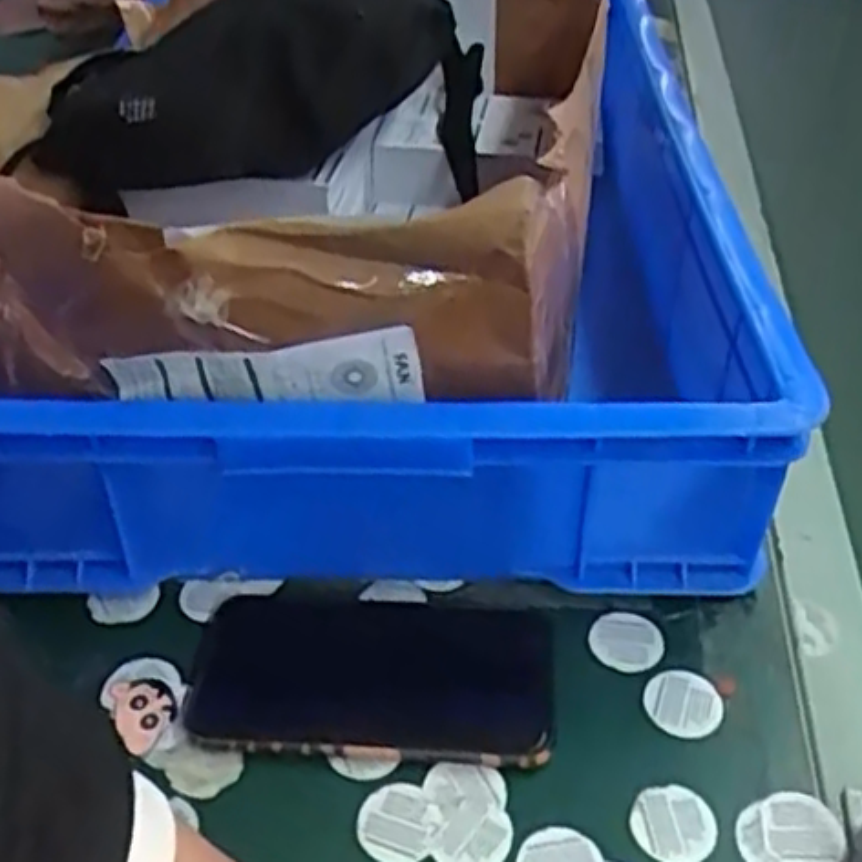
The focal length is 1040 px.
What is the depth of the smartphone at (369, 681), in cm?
47.6
